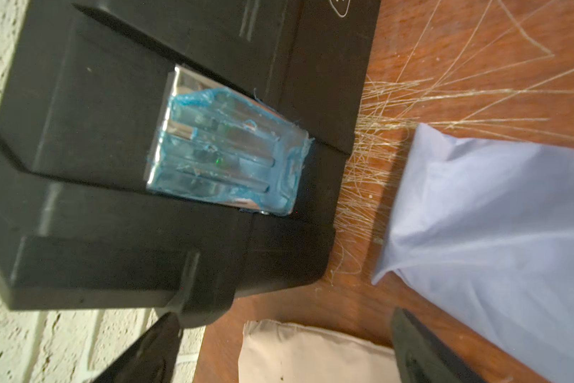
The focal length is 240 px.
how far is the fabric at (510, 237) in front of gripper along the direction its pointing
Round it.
The fabric at (510, 237) is 1 inch ahead.

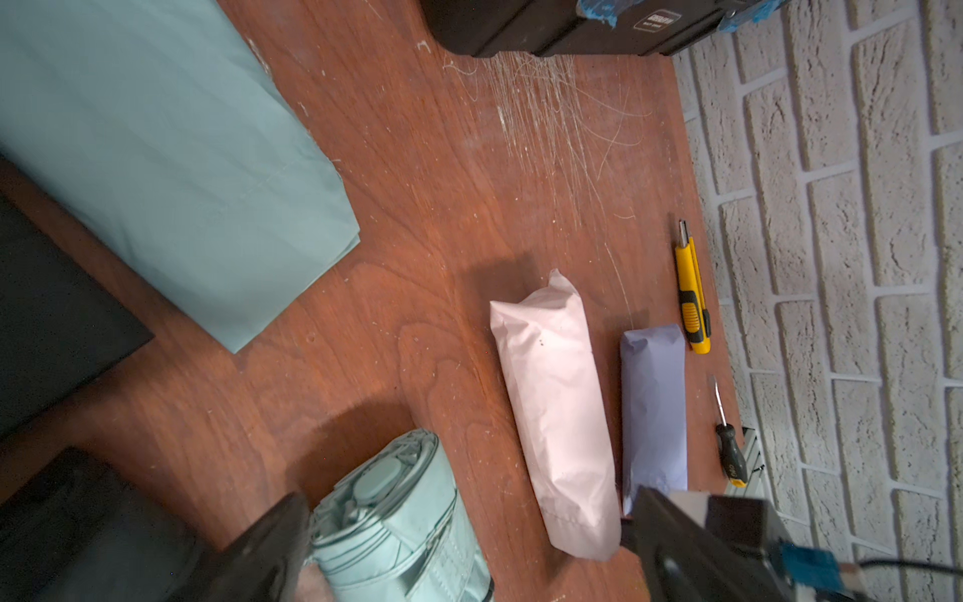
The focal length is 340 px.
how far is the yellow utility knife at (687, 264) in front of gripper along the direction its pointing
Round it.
The yellow utility knife at (687, 264) is 12 inches ahead.

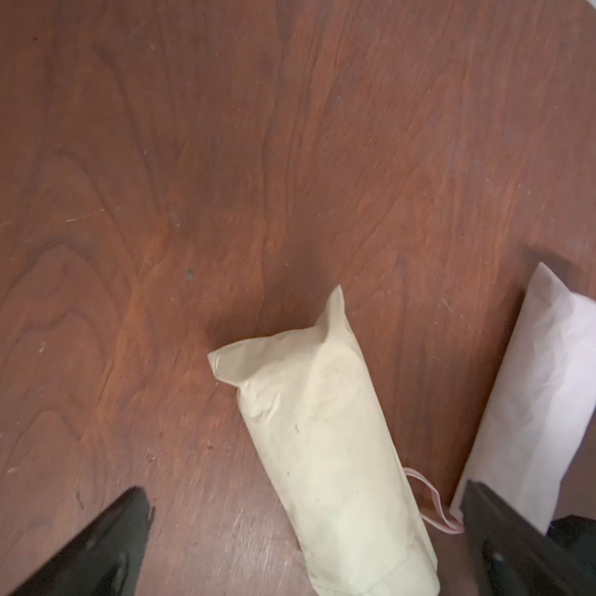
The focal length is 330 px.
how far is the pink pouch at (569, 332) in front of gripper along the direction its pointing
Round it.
The pink pouch at (569, 332) is 5 inches ahead.

